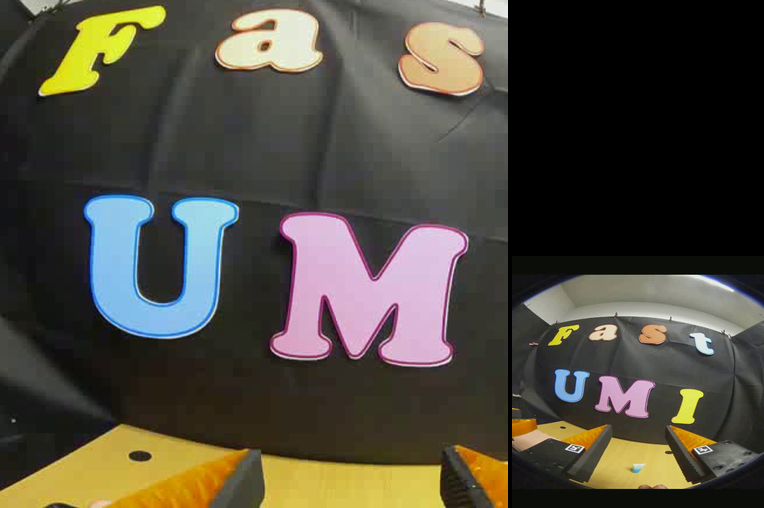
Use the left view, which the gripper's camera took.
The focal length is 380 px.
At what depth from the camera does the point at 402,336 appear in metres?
0.68

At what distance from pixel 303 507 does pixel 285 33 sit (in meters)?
1.15

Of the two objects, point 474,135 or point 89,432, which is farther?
point 89,432

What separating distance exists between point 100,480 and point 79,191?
0.69 m

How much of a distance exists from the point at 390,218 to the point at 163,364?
58.3cm

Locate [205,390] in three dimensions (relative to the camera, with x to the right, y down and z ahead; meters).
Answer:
(-0.118, 0.322, 0.764)

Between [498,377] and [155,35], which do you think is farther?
[155,35]

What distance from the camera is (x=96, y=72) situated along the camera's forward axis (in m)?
0.80

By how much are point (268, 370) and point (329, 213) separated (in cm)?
37.1

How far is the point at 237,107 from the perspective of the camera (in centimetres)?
75.9

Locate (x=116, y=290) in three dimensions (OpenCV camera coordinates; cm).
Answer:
(-30.0, 8.1, 77.5)

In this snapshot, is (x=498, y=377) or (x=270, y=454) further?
(x=270, y=454)

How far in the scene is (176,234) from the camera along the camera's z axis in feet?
2.48

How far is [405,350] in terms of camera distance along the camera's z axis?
67.5 cm

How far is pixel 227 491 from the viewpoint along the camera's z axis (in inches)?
4.03

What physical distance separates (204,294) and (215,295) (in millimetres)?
24

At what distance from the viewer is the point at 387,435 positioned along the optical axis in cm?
68.7

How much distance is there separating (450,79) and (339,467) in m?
1.04

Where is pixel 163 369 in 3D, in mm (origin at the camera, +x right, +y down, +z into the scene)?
(-210, 273, 778)

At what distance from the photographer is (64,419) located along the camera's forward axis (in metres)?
0.81

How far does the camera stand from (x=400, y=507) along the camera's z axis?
1.764ft
